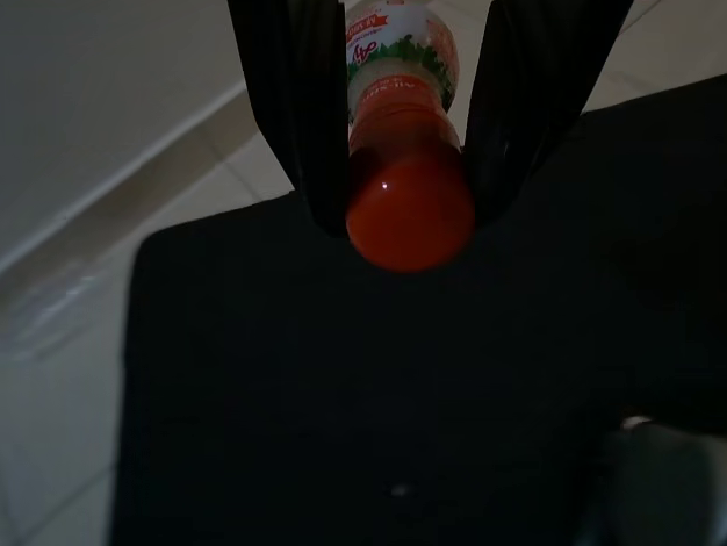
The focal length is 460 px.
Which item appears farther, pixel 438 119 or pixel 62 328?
pixel 62 328

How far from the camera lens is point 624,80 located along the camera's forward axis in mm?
735

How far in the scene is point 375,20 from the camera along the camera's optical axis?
0.130 meters

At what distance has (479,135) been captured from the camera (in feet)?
0.273

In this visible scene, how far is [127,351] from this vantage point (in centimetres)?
72.7

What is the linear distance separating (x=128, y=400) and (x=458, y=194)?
735 mm

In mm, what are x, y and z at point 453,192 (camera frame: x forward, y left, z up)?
(83, -16, 14)

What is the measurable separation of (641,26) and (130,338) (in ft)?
3.276

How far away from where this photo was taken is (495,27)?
75mm

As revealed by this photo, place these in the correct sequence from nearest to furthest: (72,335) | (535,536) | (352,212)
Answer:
1. (352,212)
2. (535,536)
3. (72,335)

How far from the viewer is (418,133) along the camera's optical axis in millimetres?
90

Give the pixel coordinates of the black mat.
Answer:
(340, 390)

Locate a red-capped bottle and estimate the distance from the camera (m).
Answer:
(409, 172), 0.082 m

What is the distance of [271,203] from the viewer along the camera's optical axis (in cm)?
80.8

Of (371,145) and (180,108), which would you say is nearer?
(371,145)

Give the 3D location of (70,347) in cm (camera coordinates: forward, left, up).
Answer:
(76.4, 49.0, -12.5)

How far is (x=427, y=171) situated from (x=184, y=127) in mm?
843

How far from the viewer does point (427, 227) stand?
0.276 ft

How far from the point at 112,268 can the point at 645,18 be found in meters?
1.028
